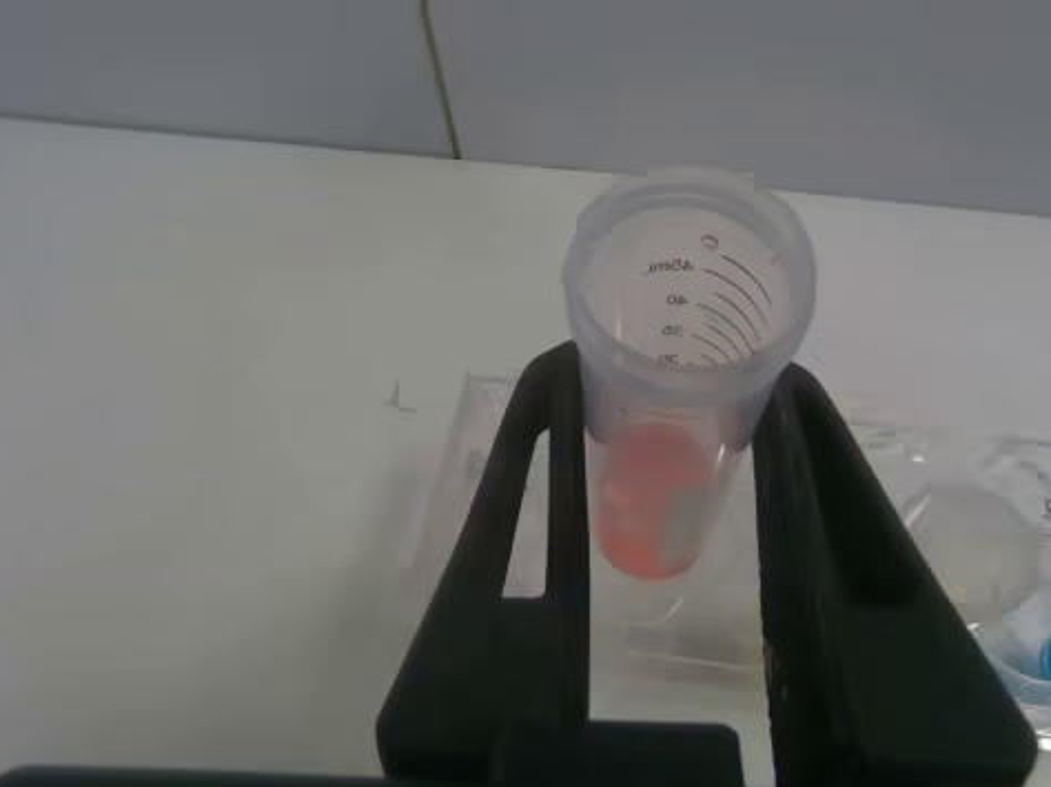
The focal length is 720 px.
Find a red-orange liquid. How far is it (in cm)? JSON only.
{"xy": [659, 475], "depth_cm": 12.0}
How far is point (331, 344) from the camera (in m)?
0.331
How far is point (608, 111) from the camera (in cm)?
36.1
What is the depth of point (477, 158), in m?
0.393
